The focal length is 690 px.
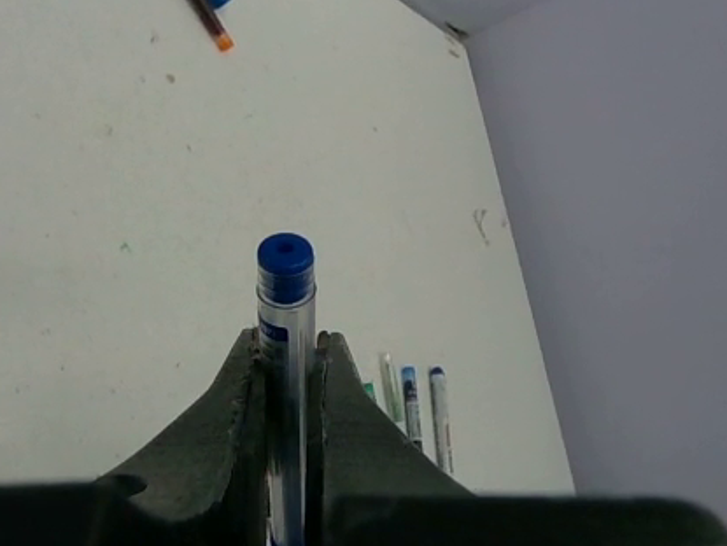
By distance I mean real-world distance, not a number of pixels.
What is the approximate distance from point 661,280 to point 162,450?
80.7 cm

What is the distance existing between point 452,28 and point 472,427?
53.8cm

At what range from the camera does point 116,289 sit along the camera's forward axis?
0.352 m

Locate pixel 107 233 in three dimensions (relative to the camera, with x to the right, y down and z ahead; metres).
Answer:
(-0.135, -0.021, 0.356)

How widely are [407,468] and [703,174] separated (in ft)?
2.656

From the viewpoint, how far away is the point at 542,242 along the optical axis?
0.881 meters

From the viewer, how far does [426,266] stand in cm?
64.6

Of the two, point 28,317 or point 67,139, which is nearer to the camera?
point 28,317

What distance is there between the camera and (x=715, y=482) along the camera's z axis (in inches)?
30.14

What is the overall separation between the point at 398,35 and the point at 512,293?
0.321 metres

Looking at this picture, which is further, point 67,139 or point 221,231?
point 221,231

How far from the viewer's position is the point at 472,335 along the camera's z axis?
68.8 cm

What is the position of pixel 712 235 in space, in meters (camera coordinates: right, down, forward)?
(0.392, -0.043, 0.774)

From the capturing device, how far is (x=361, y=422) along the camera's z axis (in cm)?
9.5

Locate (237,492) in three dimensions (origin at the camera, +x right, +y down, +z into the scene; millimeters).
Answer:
(-13, 23, 73)

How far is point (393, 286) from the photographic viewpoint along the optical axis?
587 mm

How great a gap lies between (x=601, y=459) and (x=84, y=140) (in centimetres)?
70.4

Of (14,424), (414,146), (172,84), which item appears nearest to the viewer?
(14,424)

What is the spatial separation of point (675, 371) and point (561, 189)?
10.00 inches

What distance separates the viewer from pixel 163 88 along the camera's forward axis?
0.416 metres

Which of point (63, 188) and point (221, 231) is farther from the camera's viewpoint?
point (221, 231)

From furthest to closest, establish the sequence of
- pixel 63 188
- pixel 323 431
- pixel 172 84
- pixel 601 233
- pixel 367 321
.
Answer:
pixel 601 233 > pixel 367 321 > pixel 172 84 > pixel 63 188 > pixel 323 431

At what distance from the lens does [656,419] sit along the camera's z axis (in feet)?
2.627
